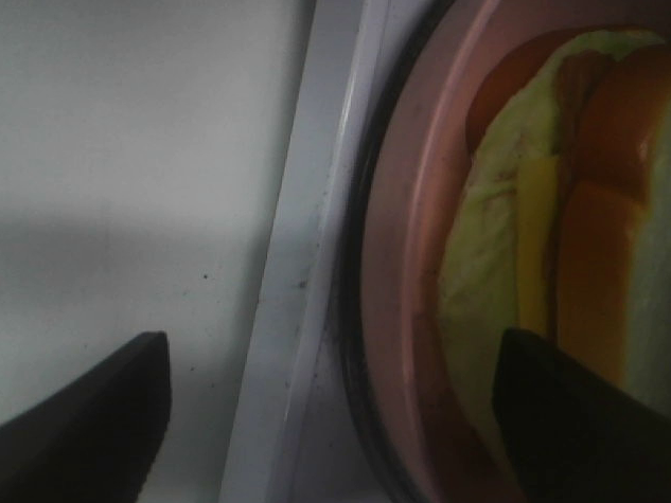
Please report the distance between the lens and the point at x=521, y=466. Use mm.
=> 111
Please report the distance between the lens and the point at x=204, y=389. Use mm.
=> 196
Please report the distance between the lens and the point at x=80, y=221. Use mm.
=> 162
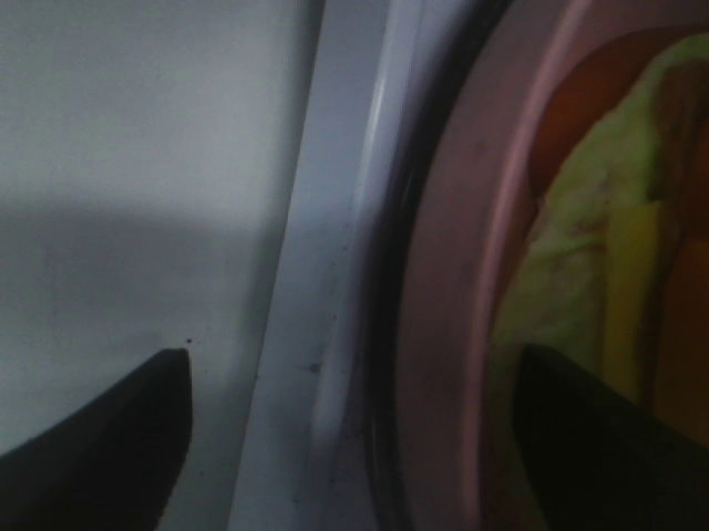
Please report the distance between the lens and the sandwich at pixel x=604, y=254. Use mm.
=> 119
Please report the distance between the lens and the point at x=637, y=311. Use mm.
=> 118
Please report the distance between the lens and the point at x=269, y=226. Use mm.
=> 162
